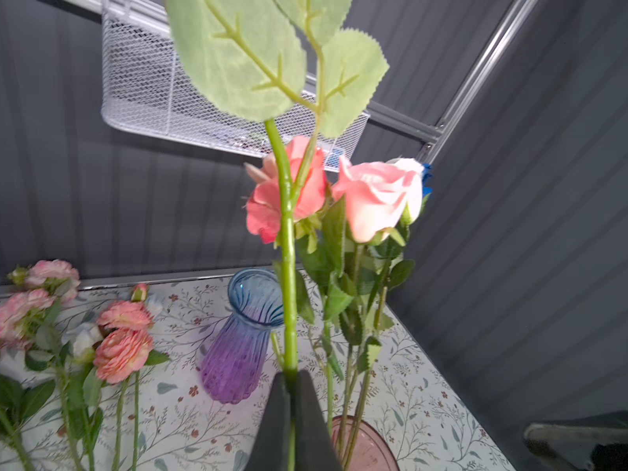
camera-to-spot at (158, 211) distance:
0.513 meters
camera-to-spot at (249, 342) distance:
0.375 meters
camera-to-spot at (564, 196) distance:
0.598 meters
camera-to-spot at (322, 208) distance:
0.212 meters
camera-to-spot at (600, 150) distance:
0.560 meters
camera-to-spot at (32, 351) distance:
0.361 meters
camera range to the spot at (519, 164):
0.655 meters
